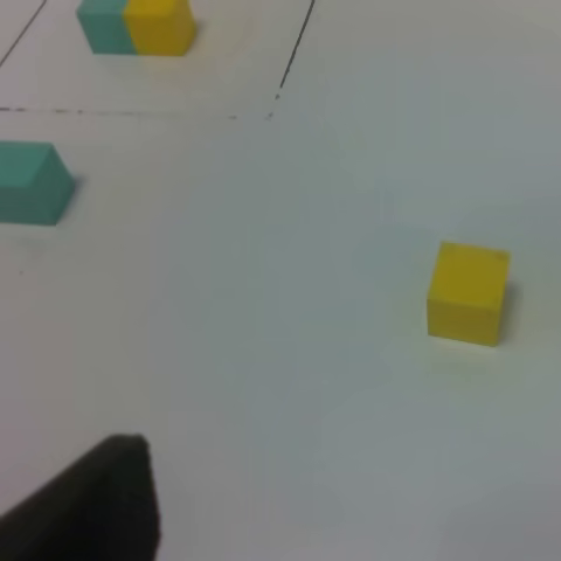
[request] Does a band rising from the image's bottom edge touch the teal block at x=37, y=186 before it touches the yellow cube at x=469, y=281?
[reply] no
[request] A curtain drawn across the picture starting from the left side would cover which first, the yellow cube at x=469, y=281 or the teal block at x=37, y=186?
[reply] the teal block
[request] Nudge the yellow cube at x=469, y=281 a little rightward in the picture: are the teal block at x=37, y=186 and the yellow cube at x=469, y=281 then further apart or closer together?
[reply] further apart
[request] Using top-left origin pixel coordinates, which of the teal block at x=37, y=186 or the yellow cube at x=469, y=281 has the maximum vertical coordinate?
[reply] the yellow cube
